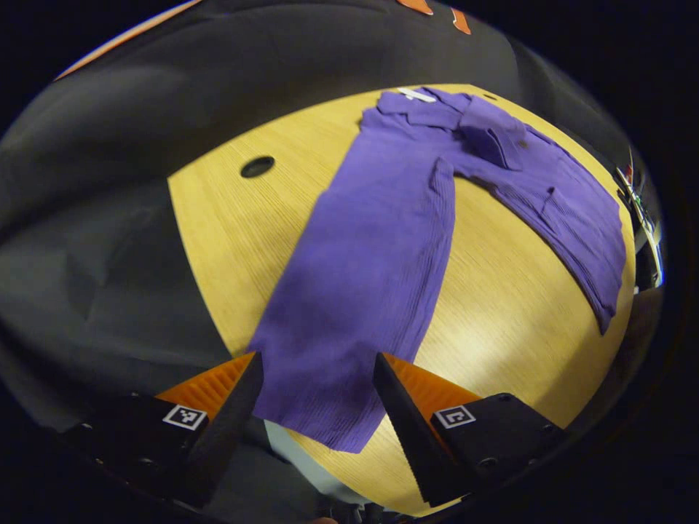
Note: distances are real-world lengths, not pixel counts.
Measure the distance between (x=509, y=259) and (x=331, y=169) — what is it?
0.24 meters

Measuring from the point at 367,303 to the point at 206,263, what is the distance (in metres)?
0.18

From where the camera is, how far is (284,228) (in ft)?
0.78

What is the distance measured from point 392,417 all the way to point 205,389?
0.10 m

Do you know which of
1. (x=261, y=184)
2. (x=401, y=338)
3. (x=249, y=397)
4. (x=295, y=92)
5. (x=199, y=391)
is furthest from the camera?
(x=295, y=92)

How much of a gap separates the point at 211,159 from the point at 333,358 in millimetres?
390

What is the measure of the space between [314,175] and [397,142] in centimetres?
14.8

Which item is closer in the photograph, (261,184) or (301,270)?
(301,270)

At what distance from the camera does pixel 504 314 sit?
0.18 metres

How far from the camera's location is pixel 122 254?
0.908ft

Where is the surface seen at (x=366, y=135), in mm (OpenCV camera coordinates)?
(35, -223, 313)

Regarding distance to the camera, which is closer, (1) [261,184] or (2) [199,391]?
(2) [199,391]

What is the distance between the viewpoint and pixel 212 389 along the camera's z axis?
84 millimetres

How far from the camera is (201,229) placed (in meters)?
0.24

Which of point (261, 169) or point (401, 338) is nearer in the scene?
point (401, 338)

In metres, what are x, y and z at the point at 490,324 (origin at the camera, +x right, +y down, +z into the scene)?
(0.134, 0.063, 0.182)

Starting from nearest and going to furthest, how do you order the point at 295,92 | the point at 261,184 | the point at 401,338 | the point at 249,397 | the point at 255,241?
the point at 249,397, the point at 401,338, the point at 255,241, the point at 261,184, the point at 295,92

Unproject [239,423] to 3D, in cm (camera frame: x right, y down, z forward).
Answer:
(-4.8, 8.9, 7.6)

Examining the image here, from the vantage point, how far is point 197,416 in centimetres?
5.5

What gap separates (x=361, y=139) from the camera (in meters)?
0.31

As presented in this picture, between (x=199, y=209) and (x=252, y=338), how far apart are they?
0.21 metres

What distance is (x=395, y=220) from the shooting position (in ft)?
0.77

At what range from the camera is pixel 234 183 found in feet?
0.91
